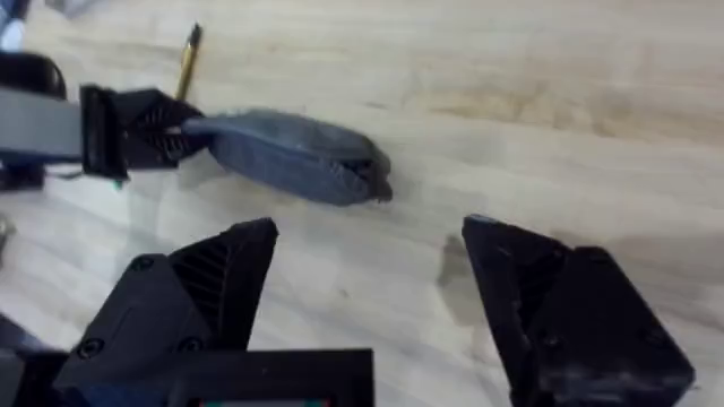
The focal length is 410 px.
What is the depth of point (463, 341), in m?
0.388
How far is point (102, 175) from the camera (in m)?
0.445
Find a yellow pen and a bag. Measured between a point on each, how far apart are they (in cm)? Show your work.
Yellow pen: at (190, 62), depth ≈ 59.0 cm
Bag: at (296, 153), depth ≈ 39.0 cm
Offset across the image ≈ 23.9 cm
Depth offset = 59.0 − 39.0 = 20.0 cm
Straight-line distance = √(offset across the image² + depth offset²) = √(23.9² + 20.0²) = 31.2 cm
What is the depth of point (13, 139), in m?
0.383
